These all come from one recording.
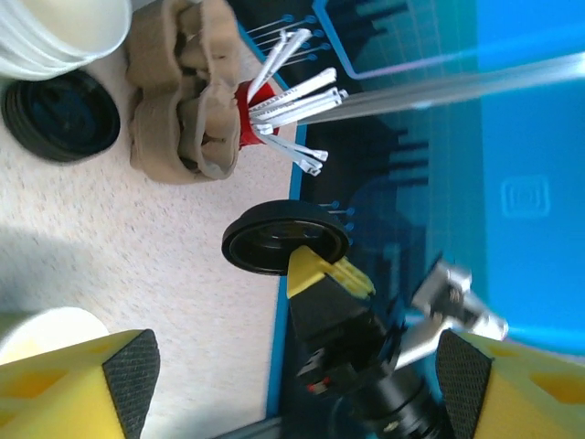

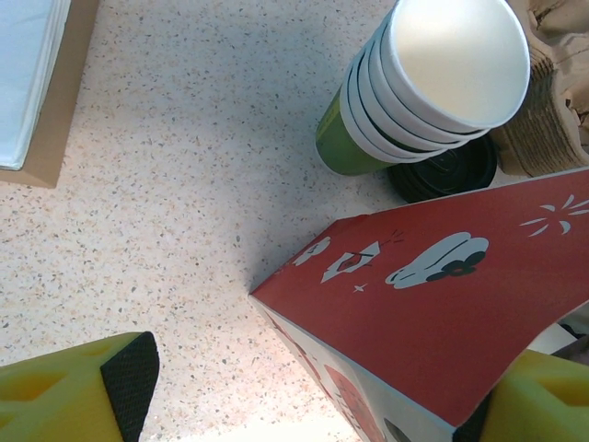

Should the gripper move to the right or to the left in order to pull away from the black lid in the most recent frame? Left.
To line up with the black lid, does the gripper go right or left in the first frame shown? Left.
